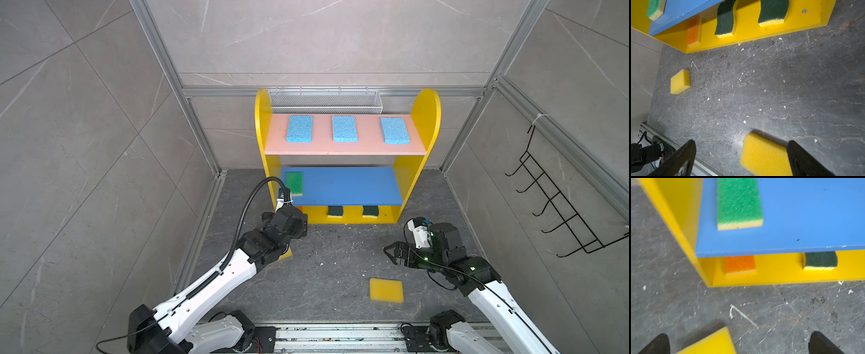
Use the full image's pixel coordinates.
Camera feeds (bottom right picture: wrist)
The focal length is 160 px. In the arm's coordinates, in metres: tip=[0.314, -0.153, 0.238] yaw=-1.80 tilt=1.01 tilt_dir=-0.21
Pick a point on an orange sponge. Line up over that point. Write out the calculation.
Orange sponge: at (740, 265)
Where the gripper would land: (741, 353)
Gap right in the image ≈ 0.000 m
Gap up in the image ≈ 0.152 m
Image right, in the arm's axes = (cos(yaw), sin(yaw)) = (cos(-1.80), sin(-1.80)) = (-0.227, -0.974)
Image up, in the arm's axes = (-sin(yaw), cos(yaw)) = (0.974, -0.227)
Move = gap right * image right + gap up * image up = 0.000 * (-0.227, -0.974) + 0.152 * (0.974, -0.227) = (0.148, -0.035) m
Goal = tip + move = (0.314, -0.153) + (0.148, -0.035) = (0.462, -0.188) m
Distance to move = sqrt(0.148^2 + (-0.035)^2) = 0.152 m
Lined up before the move (within 0.02 m)? 0.152 >= 0.02, so no
